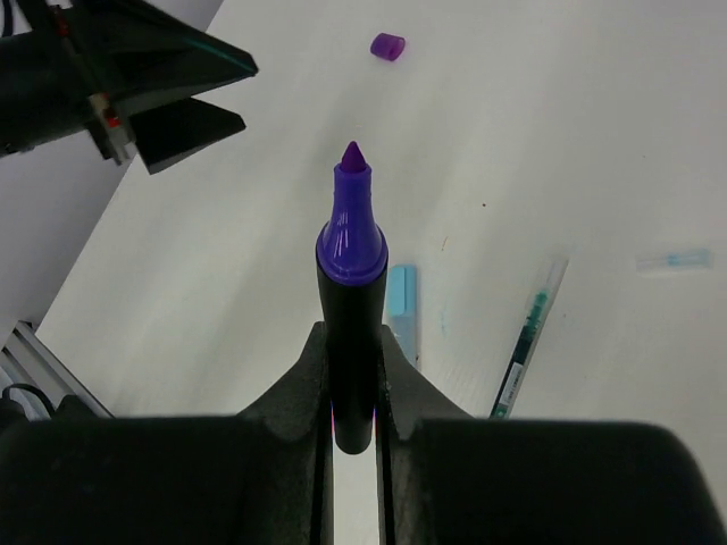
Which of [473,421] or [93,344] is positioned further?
[93,344]

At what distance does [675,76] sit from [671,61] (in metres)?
0.01

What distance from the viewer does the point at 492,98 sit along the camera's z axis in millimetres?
400

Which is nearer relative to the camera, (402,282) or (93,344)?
(402,282)

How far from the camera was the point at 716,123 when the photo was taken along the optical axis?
307 millimetres

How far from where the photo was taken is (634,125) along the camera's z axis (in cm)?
33.3

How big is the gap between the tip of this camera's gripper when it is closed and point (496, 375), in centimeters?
20.5

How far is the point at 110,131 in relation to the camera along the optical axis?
0.25 m

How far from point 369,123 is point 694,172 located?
284mm

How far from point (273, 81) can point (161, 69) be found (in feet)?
1.13

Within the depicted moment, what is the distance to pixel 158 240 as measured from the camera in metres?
0.56

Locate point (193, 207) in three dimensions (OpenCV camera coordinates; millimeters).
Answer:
(-208, -83, 551)

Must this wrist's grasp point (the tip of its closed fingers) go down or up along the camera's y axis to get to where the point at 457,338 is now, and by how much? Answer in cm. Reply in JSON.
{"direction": "down", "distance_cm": 3.0}

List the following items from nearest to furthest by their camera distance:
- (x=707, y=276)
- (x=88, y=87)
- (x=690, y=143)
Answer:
(x=88, y=87)
(x=707, y=276)
(x=690, y=143)

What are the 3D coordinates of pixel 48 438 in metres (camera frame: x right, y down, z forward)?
(-0.024, 0.013, 0.034)

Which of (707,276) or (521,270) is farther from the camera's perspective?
(521,270)

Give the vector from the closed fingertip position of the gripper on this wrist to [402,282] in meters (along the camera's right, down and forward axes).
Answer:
(0.036, -0.014, 0.213)

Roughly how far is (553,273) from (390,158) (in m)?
0.19

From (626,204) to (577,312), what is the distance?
0.285 feet

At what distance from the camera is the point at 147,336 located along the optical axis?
513 millimetres

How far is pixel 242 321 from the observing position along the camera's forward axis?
45.0 centimetres

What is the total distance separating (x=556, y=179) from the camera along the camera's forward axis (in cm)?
34.7

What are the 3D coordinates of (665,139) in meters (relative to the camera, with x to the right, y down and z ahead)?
(0.221, -0.098, 0.319)

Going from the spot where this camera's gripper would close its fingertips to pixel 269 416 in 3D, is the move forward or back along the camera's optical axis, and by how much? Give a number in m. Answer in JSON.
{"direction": "back", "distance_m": 0.072}

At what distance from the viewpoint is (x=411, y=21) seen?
0.48 metres

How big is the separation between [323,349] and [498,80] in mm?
373

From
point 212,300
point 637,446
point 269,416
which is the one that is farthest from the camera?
point 212,300
